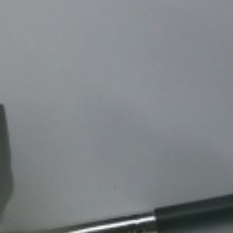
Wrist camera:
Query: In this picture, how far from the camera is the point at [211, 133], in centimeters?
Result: 13.5
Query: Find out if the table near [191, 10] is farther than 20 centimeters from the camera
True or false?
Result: false
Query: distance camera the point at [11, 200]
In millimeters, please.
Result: 138
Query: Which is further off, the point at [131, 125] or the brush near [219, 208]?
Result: point at [131, 125]
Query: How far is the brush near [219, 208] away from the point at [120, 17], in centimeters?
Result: 8.8
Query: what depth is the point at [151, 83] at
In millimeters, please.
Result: 148
